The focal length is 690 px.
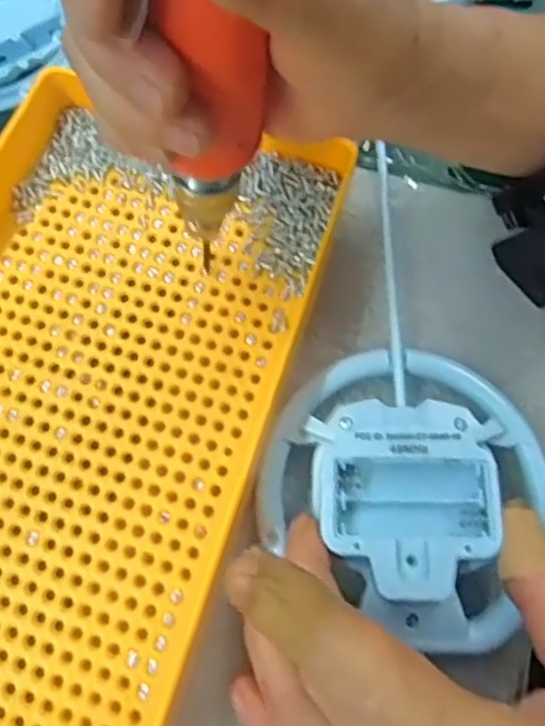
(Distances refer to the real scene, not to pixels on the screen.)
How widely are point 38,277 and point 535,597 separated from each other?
0.22m

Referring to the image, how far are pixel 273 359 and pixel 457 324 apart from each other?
7.8 cm

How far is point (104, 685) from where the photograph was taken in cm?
25.9

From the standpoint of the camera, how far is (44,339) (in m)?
0.29

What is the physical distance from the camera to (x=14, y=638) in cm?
26.4

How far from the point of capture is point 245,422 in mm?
273

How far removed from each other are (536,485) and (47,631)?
175 mm

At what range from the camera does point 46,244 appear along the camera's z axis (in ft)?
0.98

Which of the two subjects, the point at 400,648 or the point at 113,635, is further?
the point at 113,635

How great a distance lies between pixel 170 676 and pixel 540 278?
184mm

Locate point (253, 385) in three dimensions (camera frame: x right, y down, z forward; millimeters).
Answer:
(-7, 5, 275)

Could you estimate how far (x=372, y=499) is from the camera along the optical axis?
257mm

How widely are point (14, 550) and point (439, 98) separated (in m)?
0.21

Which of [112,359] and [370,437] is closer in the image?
[370,437]

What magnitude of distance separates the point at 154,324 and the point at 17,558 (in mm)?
93

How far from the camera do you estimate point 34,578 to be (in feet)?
0.88

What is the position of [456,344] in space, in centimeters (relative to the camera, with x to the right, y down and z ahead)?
(7.6, -1.1, 28.7)

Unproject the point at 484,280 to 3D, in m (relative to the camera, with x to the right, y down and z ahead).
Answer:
(0.090, -0.038, 0.292)

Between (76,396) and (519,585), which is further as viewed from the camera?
(76,396)

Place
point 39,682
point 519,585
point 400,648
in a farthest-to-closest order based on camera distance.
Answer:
point 39,682 → point 519,585 → point 400,648

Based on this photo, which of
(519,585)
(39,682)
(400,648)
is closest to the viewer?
(400,648)

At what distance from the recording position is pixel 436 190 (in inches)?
11.90

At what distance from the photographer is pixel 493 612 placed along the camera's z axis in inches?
10.08
